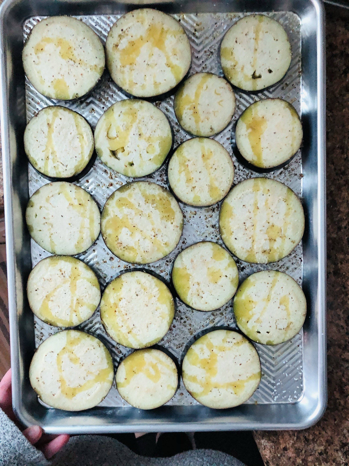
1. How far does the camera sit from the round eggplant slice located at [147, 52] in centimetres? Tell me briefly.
Roughly 48.3 cm from the viewpoint.
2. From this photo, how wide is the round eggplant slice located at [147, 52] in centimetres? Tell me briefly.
Probably around 8.7 cm.
